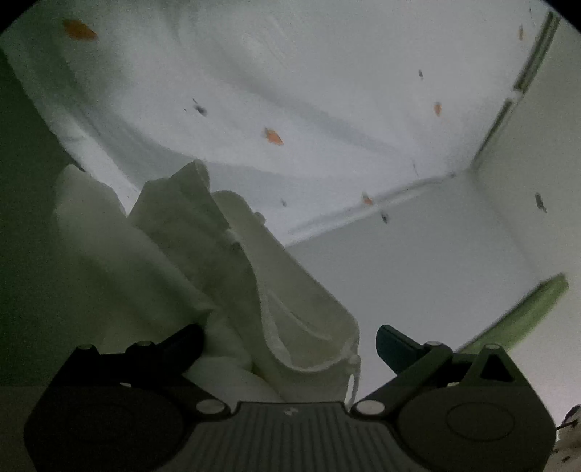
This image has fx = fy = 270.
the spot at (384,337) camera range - 12 cm.
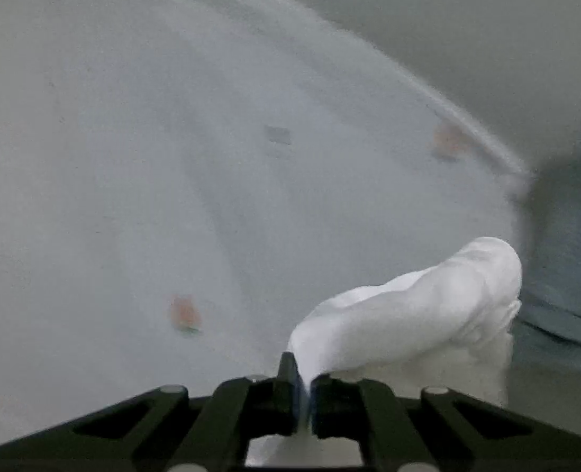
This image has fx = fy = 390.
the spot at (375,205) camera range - 59 cm.
